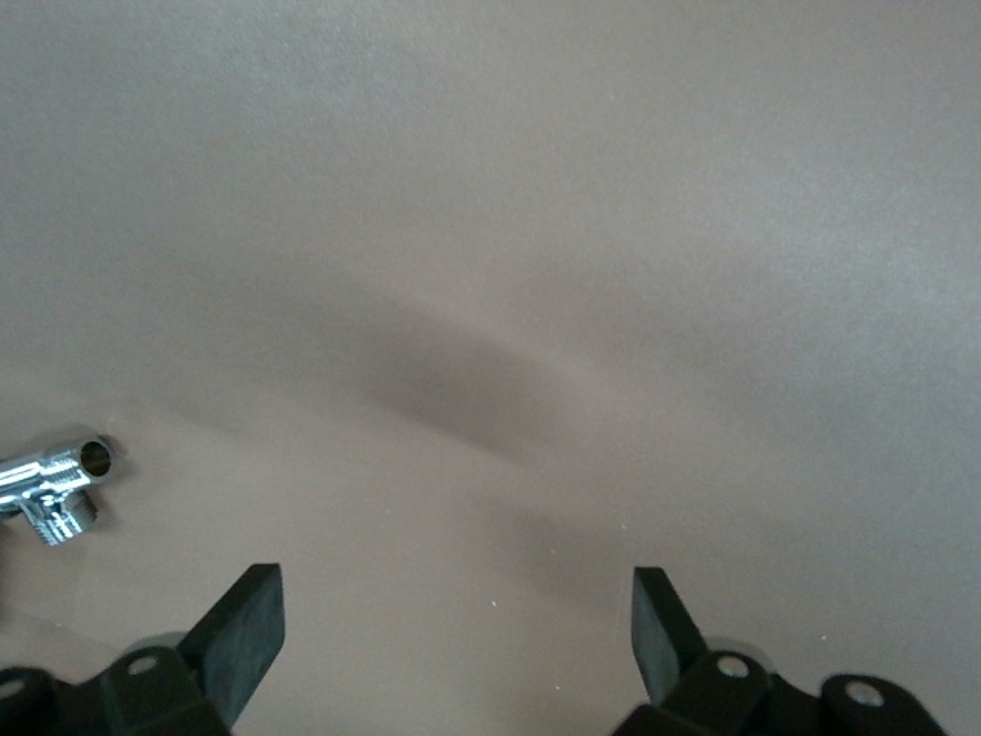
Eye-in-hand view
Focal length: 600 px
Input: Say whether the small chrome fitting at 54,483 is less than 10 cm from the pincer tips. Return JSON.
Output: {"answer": false}
